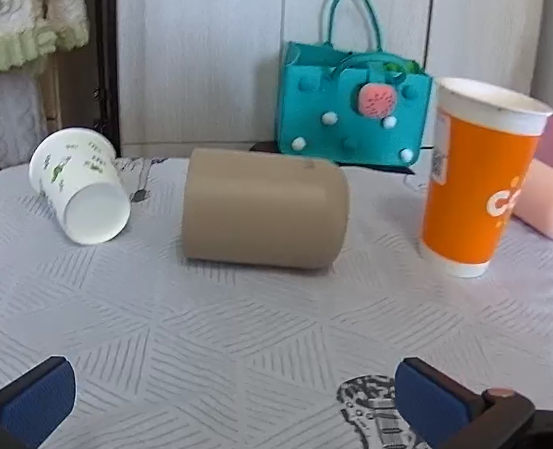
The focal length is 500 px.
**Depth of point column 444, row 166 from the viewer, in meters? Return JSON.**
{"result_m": 0.335}

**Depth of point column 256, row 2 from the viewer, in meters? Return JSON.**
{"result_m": 0.994}

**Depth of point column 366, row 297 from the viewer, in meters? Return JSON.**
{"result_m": 0.325}

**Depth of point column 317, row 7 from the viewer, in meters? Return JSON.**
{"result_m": 1.021}

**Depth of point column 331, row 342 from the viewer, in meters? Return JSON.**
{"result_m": 0.283}

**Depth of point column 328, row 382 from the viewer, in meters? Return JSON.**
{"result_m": 0.252}

